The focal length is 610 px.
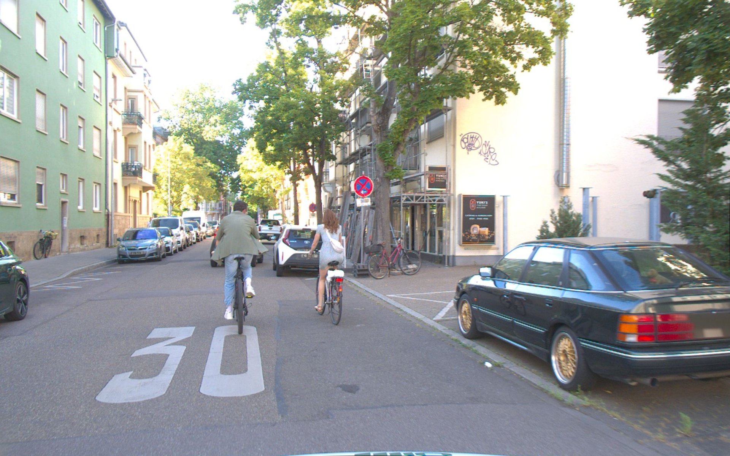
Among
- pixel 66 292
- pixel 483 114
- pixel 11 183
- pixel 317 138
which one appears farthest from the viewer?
pixel 317 138

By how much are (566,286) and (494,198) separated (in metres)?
14.4

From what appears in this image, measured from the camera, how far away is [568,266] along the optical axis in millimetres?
6406

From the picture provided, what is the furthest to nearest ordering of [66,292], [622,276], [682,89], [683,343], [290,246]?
[290,246] > [66,292] > [682,89] > [622,276] > [683,343]

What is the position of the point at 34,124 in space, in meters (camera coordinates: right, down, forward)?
(-13.27, -3.74, 24.20)

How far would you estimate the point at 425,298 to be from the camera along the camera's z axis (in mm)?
12954

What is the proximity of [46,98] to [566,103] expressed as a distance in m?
20.9

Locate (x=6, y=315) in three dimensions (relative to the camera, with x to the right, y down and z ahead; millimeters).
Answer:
(-6025, 1440, 10138)

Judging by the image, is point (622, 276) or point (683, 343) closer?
point (683, 343)

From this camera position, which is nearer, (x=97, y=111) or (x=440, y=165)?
(x=440, y=165)

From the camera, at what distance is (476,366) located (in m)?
7.06

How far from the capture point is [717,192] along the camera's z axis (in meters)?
9.21

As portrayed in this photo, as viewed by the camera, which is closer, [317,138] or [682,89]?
[682,89]

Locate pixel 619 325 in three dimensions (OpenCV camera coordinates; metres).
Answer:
(2.14, 0.84, 5.30)

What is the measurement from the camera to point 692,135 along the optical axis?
30.5 ft

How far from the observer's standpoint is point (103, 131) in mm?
36021

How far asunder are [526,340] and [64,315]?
7904 millimetres

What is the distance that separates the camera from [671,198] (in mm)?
9967

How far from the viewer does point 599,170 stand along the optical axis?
21.4 metres

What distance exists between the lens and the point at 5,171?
21.5 meters

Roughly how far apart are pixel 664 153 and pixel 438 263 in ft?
41.7

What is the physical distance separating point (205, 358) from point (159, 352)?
69 cm

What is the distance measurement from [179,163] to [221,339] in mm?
71879
